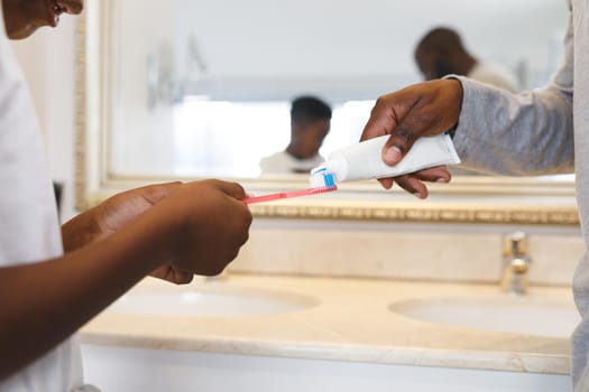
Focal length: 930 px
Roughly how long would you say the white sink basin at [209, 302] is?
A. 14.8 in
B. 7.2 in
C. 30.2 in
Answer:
A
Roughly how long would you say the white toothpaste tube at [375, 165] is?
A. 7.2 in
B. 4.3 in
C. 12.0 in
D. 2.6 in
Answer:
A
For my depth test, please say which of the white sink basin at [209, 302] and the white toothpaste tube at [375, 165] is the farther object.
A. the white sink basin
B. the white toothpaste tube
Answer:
A
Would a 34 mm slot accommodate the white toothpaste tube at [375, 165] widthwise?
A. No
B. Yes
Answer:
A
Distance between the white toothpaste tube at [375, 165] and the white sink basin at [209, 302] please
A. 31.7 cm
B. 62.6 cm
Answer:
B
